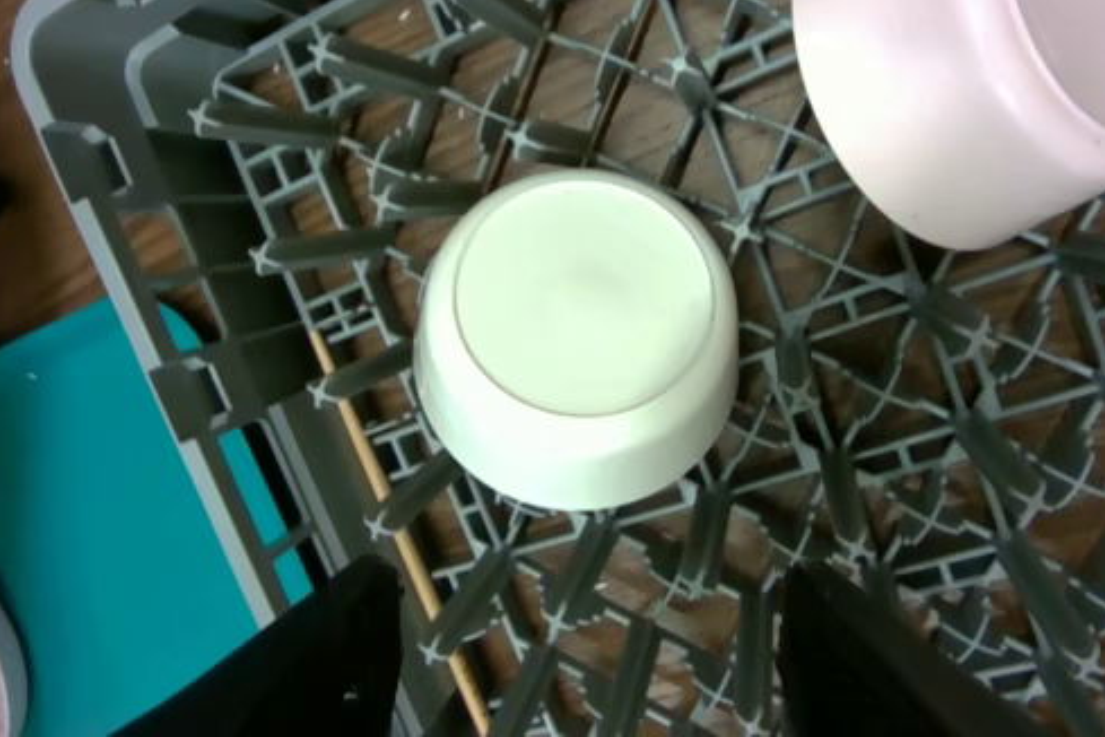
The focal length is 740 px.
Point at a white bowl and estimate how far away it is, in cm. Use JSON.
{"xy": [577, 326], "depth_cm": 22.3}
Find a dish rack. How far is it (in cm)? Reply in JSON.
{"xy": [294, 80], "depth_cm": 32.5}
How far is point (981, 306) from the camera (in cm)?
28.1
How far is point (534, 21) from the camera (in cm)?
27.9
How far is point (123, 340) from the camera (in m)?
0.390
